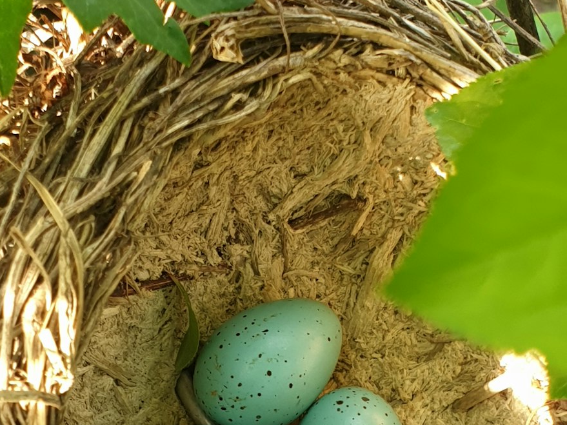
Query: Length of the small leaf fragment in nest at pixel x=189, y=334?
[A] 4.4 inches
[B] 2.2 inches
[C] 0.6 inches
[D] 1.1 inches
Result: [C]
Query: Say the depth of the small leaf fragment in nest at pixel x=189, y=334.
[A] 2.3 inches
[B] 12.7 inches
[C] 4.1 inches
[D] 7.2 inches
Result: [D]
